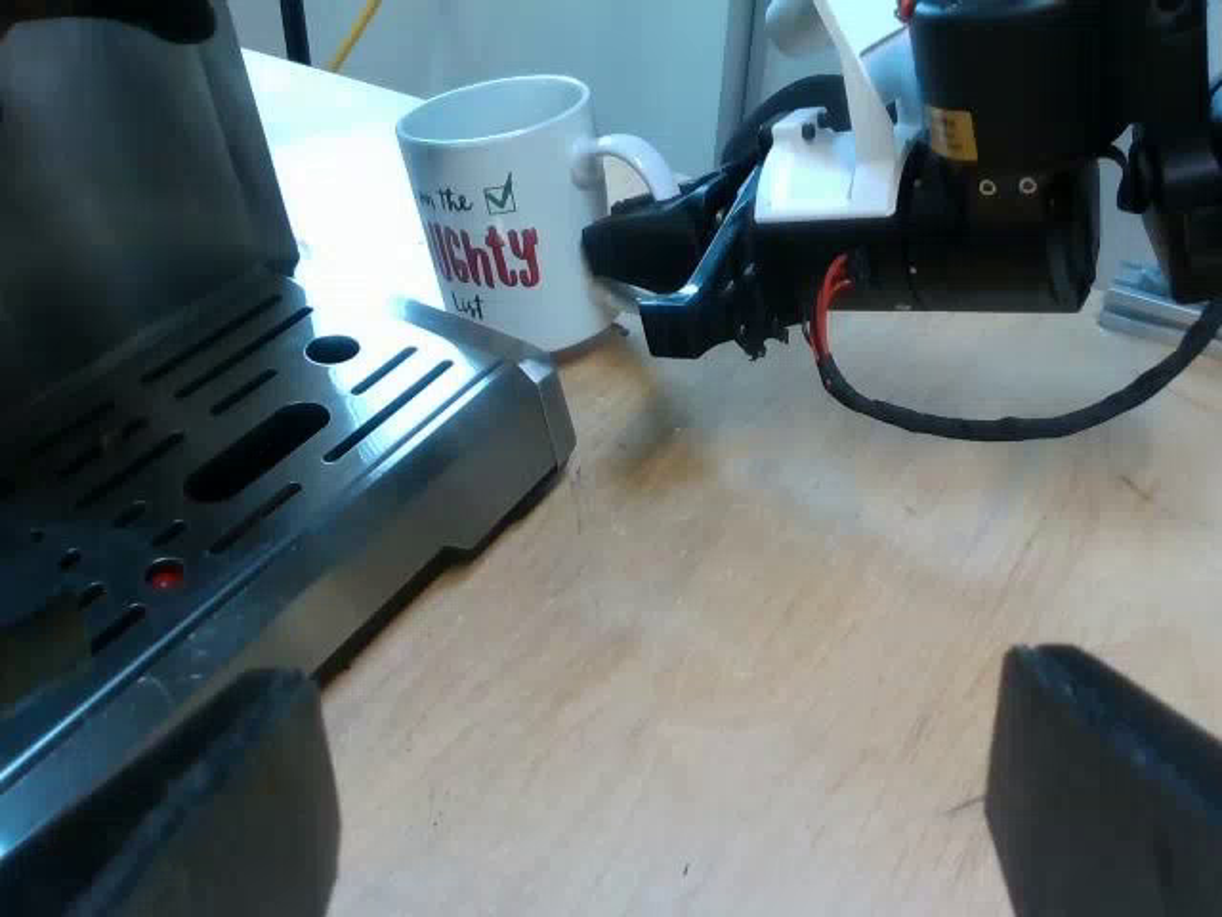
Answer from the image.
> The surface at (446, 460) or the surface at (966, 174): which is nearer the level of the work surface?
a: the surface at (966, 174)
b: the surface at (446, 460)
b
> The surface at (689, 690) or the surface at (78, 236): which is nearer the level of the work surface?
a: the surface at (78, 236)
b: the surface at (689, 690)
b
